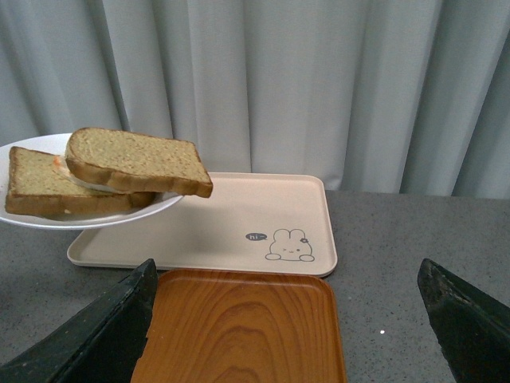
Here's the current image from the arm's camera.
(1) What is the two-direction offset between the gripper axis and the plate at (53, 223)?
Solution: 19.5 centimeters left / 9.8 centimeters down
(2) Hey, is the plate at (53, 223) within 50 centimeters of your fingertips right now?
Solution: Yes
